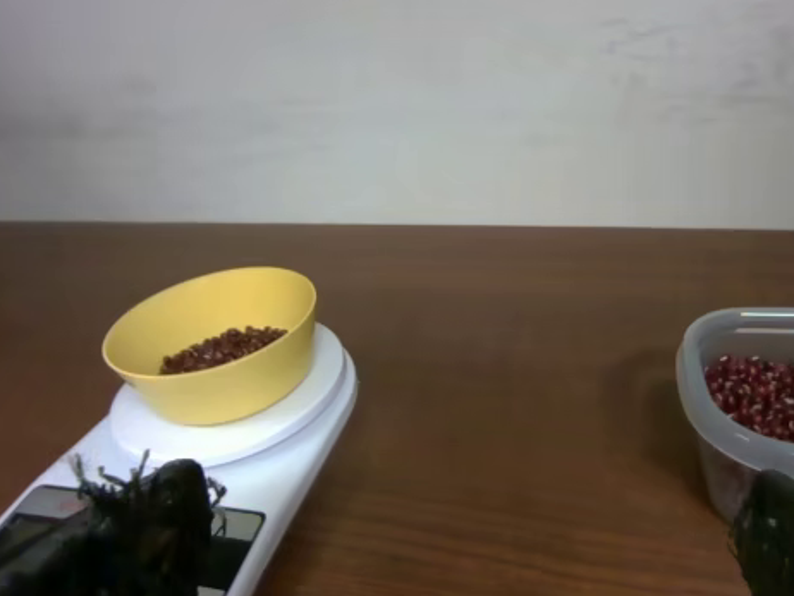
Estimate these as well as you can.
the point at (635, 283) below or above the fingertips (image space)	Above.
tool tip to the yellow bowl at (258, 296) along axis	275 millimetres.
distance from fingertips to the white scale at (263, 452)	259 millimetres.
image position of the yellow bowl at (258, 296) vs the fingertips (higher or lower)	Higher.
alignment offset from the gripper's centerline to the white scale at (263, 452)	124 millimetres left and 144 millimetres down.
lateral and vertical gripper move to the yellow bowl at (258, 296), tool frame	156 millimetres left and 93 millimetres down.
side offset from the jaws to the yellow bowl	156 millimetres left.
